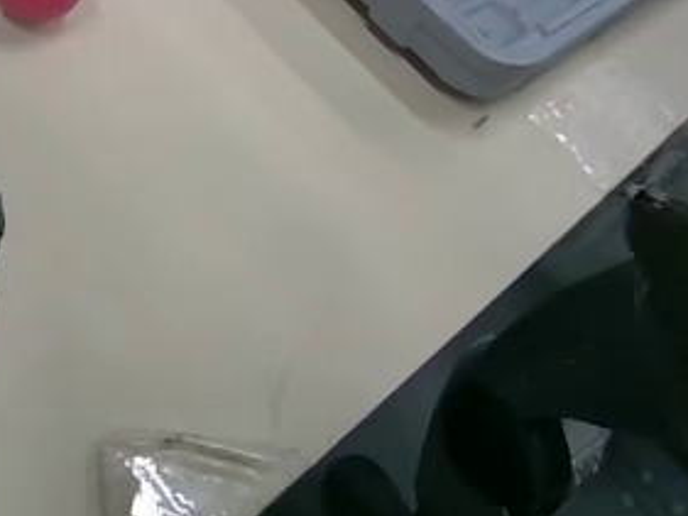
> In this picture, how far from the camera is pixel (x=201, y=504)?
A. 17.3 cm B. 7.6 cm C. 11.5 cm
A
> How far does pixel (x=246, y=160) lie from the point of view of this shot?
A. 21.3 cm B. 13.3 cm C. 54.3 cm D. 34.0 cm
A
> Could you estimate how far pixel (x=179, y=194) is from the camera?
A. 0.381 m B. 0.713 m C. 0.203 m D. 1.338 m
C
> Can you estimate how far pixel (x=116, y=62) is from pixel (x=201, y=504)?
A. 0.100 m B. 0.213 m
A
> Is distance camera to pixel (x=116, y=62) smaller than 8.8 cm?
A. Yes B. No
B
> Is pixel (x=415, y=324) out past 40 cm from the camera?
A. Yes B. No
B
